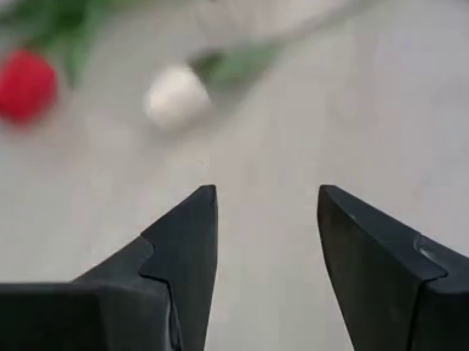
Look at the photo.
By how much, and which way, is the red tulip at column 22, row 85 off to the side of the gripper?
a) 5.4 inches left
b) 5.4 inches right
a) 5.4 inches left
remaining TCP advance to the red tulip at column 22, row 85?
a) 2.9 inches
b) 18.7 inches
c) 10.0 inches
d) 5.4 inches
d) 5.4 inches
